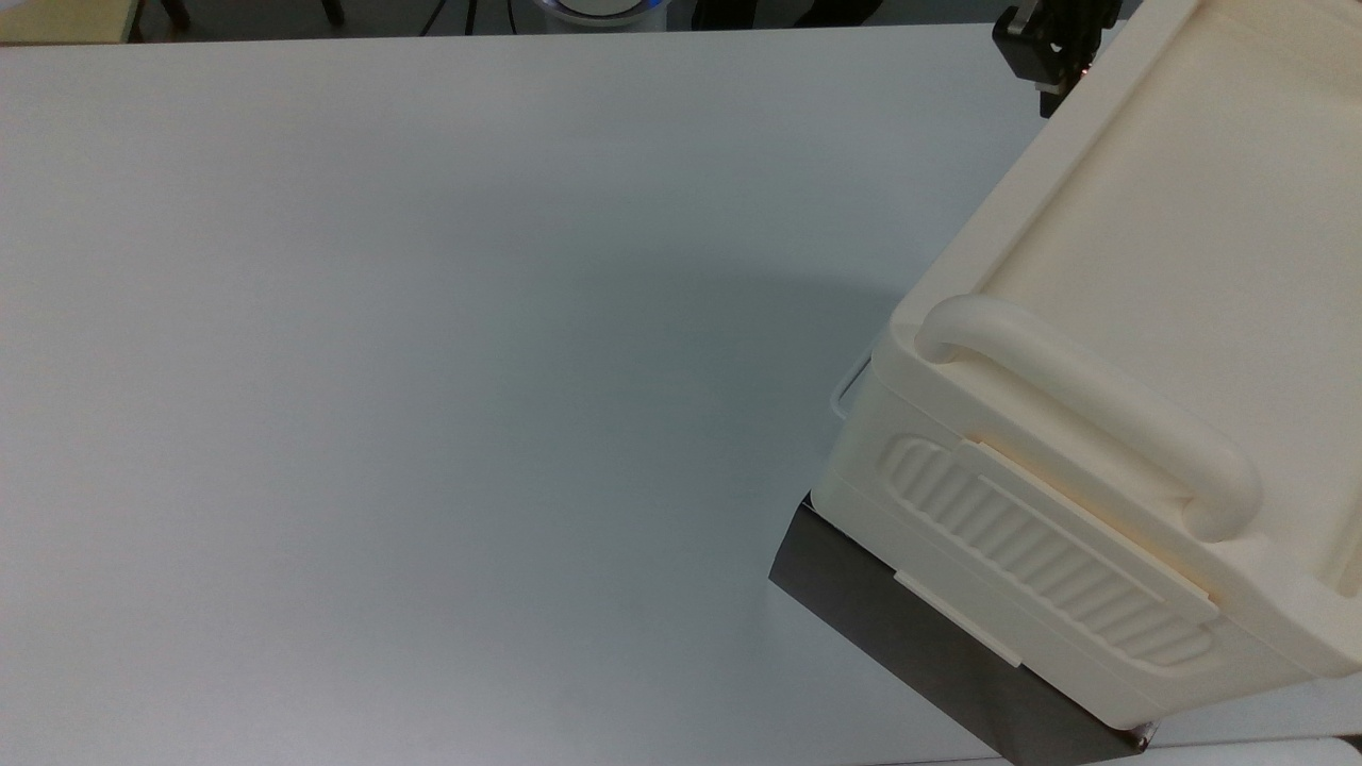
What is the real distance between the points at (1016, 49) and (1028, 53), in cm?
1.1
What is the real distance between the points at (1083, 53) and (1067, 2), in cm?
6.0
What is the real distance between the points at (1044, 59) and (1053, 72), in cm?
1.9
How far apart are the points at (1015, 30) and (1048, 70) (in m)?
0.043
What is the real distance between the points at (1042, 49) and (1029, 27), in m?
0.023
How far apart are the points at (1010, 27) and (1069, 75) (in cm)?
7.3
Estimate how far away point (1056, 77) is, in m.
0.582
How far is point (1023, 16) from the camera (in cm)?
54.5
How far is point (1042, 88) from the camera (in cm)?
61.1
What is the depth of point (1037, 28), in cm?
54.3
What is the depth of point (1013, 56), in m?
0.572
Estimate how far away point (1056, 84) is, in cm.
60.2
